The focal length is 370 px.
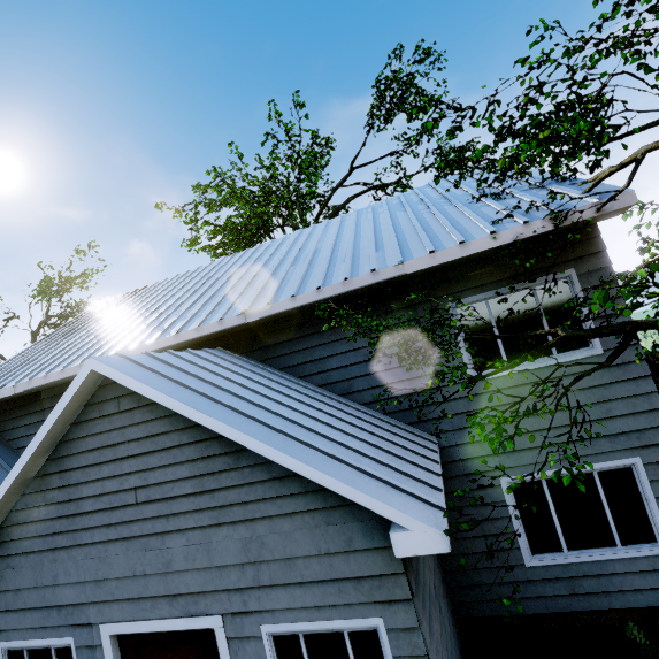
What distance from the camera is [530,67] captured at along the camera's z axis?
365 cm

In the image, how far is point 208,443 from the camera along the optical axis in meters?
4.25

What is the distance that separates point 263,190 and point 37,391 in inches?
501

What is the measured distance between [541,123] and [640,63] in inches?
58.4

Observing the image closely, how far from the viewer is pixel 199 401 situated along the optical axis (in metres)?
4.21

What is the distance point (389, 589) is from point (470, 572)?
350 centimetres

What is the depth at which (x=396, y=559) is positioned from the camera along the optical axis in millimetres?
3683

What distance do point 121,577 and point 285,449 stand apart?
2835 millimetres

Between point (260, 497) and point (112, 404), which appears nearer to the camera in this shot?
point (260, 497)

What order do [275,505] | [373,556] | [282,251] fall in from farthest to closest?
[282,251], [275,505], [373,556]

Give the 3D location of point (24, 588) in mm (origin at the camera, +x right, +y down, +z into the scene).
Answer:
(-4075, 3449, 4868)

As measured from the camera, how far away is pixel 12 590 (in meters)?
4.92

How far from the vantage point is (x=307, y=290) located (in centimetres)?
658

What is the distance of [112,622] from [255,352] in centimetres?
439

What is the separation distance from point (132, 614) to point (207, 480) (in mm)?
1941

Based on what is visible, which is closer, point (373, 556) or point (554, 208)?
point (373, 556)

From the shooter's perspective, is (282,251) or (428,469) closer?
(428,469)

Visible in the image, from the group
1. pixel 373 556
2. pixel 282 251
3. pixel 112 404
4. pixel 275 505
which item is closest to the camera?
pixel 373 556

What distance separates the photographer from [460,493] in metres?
3.35

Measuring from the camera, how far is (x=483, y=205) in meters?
7.28

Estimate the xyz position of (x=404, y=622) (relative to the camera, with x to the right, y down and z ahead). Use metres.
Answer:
(0.71, 2.82, 3.65)

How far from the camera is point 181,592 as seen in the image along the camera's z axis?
14.0 ft

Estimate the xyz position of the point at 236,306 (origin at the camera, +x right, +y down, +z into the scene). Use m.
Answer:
(-1.88, -0.47, 7.30)
